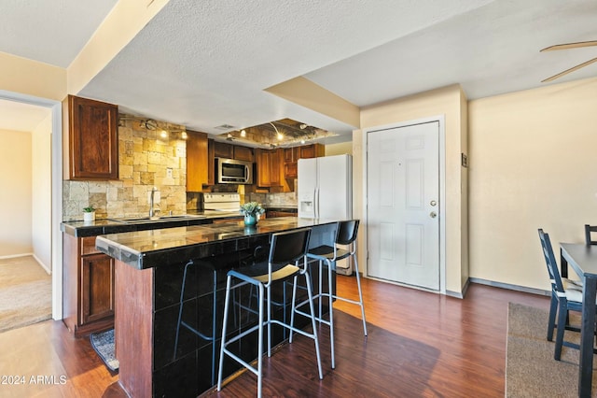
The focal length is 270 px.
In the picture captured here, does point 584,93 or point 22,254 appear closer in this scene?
point 584,93

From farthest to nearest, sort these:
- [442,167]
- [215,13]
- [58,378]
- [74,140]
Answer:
[442,167], [74,140], [58,378], [215,13]

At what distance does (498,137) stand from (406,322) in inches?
106

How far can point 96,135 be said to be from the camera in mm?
2855

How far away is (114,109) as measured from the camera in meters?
2.97

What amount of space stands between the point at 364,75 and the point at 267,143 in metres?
2.86

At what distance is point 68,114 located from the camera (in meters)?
2.71

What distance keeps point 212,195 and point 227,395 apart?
12.0 feet

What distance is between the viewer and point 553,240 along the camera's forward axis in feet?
10.8

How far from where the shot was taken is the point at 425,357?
2.07 meters

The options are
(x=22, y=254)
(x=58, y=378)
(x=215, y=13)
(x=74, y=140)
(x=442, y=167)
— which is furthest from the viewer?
(x=22, y=254)

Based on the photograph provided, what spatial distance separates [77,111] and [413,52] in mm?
3287

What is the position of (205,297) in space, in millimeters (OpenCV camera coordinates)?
(-577, 612, 1707)

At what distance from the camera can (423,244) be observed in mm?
3520

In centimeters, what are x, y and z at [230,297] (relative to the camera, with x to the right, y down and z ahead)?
(-46, 67, 186)

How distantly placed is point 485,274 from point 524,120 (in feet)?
6.65

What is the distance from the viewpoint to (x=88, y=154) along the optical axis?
2.80m

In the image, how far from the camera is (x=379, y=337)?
2.35m

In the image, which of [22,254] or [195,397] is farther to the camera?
[22,254]

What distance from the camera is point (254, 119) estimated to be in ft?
11.7

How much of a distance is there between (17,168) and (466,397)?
740 centimetres

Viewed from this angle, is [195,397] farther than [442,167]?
No

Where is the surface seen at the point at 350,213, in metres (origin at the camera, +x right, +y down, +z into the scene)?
(0.79, 0.22, 4.18)
